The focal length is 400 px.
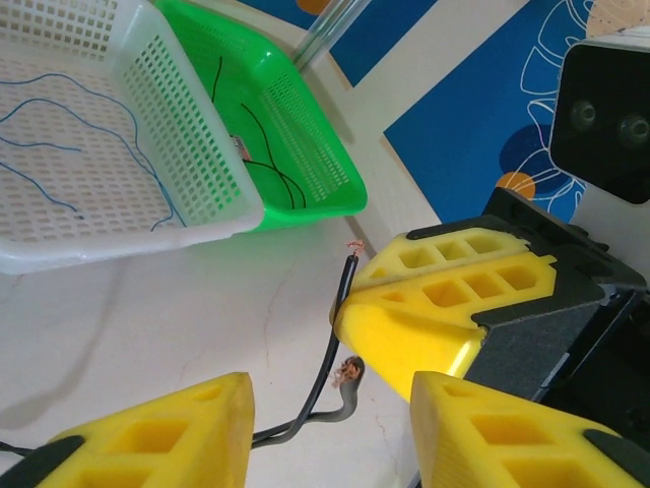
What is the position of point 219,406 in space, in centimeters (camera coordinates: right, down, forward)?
(-2.0, 3.0, 7.4)

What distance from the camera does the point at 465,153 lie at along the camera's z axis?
68.5cm

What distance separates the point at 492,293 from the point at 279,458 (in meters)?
0.382

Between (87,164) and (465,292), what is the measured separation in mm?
458

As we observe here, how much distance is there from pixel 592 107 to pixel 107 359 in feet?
1.290

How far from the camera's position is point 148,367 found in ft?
1.237

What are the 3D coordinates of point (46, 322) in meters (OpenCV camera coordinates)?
(-0.240, 0.068, 0.339)

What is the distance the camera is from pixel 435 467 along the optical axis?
75mm

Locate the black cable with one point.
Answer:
(330, 356)

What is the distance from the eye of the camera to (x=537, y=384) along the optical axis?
0.385 feet

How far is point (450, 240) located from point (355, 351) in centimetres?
4.9

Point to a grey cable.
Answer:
(350, 398)

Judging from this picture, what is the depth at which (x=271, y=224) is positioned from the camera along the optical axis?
0.512m

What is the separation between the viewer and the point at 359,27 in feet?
2.495

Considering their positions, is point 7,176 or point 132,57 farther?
point 132,57

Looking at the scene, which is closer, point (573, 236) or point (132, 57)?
point (573, 236)

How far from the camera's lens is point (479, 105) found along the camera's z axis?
660mm

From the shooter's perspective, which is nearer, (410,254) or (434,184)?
(410,254)

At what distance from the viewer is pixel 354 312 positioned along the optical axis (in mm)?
110
